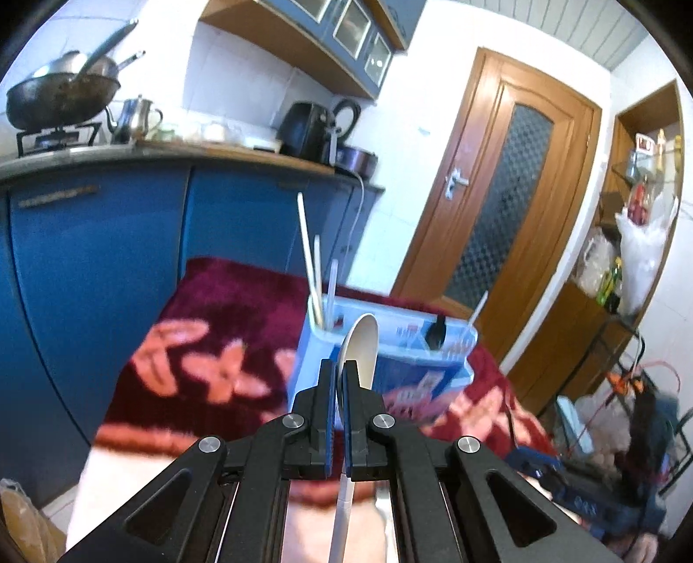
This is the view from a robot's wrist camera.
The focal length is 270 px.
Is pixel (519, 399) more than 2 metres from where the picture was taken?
no
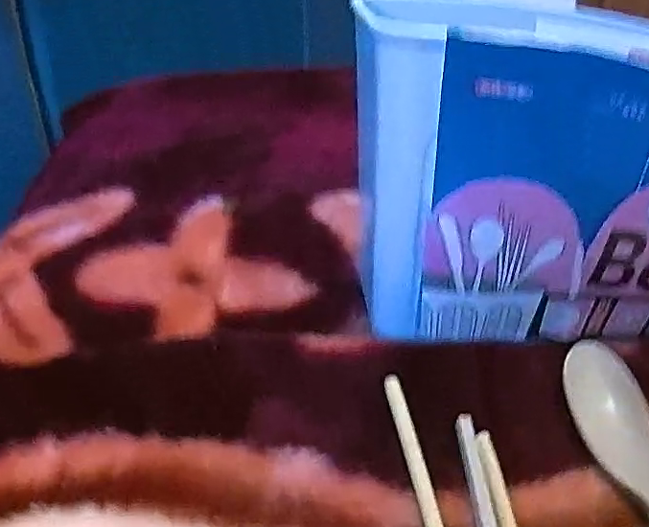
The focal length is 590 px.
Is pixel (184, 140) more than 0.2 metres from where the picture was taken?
yes
